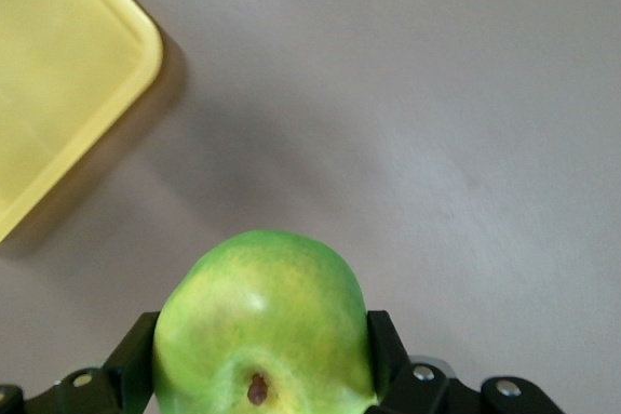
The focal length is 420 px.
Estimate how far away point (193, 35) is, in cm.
35.0
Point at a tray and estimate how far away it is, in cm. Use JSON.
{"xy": [51, 49], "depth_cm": 36.6}
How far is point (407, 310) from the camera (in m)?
0.341
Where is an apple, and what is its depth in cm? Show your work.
Pixel: (262, 344)
Endpoints: (154, 330), (366, 330)
Apparent size = 366 - 154 = 212 px
True size ~ 6.9 cm
Depth = focal length * true size / apparent size = 420 * 6.9 / 212 = 13.7 cm
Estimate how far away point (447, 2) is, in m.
0.318
